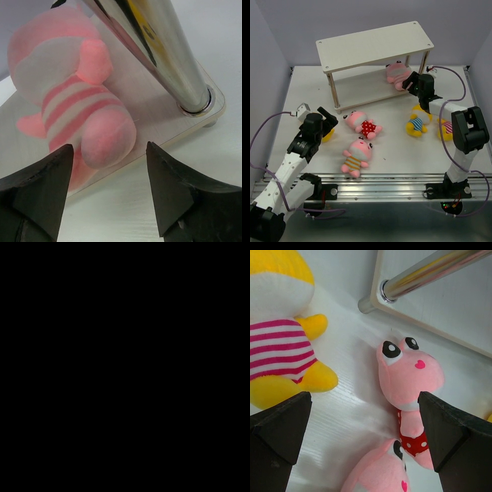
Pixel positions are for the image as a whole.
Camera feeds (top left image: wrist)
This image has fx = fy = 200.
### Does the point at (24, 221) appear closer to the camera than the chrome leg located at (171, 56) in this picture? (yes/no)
yes

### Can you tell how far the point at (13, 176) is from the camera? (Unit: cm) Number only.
8.6

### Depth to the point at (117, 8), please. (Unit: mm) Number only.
68

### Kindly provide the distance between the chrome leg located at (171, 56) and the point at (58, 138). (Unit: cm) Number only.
10.9

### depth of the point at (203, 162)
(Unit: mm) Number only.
222

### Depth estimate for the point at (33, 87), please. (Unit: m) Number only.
0.188

